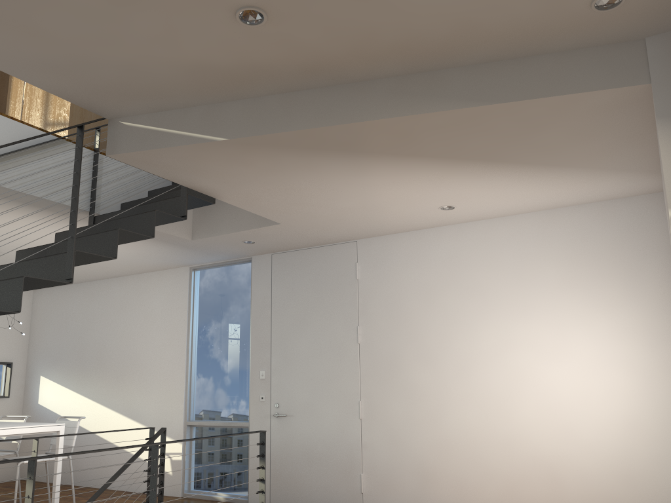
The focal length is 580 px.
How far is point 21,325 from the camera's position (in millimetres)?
6947

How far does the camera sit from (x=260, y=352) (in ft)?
17.1

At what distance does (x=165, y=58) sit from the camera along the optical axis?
2538 mm

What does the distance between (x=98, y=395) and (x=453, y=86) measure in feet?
17.1

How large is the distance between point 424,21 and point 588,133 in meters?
1.11

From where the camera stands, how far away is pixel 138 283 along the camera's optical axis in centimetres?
618

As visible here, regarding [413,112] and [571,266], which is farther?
[571,266]

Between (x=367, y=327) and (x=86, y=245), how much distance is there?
2307 millimetres

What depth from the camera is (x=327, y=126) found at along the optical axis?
2.76 metres

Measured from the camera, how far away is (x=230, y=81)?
2734mm

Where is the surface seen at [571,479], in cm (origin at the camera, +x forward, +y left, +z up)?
(377, -153, -138)

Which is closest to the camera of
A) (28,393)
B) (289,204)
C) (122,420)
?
(289,204)

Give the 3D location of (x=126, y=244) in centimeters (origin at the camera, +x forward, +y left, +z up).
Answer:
(494, 178, 19)

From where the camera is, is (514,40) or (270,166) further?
(270,166)

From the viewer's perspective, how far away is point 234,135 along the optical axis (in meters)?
2.88

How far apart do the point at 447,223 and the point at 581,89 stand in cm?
201

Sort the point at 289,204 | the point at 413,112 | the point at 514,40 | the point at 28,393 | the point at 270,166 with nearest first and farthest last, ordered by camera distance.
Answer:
the point at 514,40 < the point at 413,112 < the point at 270,166 < the point at 289,204 < the point at 28,393

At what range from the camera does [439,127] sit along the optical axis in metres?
2.78

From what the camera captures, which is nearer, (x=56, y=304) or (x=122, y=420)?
(x=122, y=420)

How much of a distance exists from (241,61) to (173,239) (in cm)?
250

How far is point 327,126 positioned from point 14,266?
182 centimetres

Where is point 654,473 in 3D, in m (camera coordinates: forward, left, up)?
(3.54, -1.95, -1.26)

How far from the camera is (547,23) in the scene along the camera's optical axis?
7.65ft
